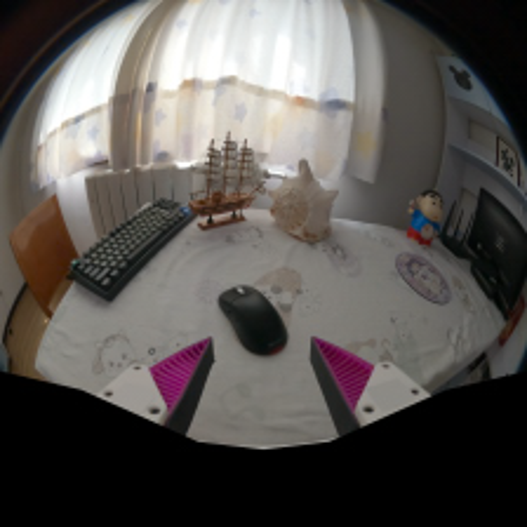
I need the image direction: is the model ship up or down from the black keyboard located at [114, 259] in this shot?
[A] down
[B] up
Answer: [B]
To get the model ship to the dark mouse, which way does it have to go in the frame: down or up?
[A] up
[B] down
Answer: [B]
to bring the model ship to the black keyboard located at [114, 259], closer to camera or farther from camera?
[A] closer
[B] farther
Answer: [A]
